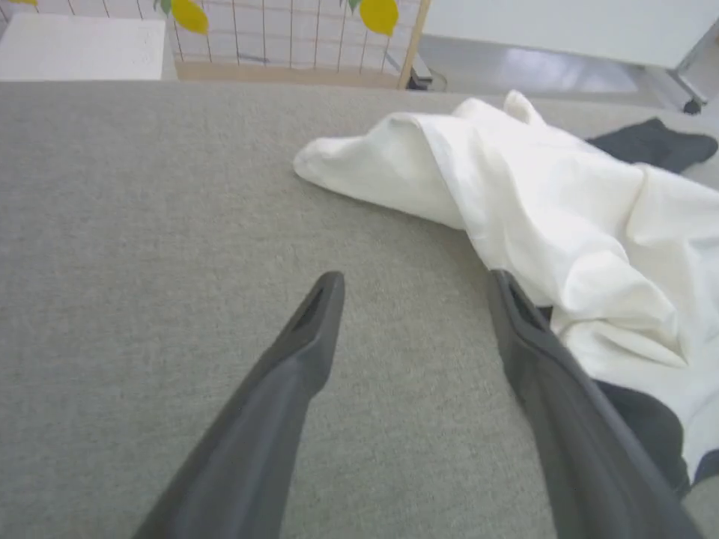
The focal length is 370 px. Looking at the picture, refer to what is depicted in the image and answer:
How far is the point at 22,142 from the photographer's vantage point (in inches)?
8.51

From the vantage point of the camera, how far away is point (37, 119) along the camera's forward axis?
0.749ft

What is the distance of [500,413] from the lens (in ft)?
0.582

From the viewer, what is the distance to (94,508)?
0.453ft

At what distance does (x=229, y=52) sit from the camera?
2.351ft

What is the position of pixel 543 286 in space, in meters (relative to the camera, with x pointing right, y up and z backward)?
(0.091, -0.008, -0.175)

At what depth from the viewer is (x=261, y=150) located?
24.4 cm

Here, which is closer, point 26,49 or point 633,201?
point 633,201

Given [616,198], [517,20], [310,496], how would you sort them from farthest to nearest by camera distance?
[517,20] > [616,198] > [310,496]

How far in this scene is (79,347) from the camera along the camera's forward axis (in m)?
0.164

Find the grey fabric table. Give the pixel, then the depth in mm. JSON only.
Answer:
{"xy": [111, 224], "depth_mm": 196}

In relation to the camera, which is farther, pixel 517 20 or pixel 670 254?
pixel 517 20

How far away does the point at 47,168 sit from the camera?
208 mm

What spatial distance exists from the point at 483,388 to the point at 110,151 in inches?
9.63

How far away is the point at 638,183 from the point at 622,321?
85 mm

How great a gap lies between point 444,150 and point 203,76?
742 millimetres

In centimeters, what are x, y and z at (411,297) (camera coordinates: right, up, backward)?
(2.9, -1.5, -20.2)

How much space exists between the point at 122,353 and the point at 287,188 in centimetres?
11.9
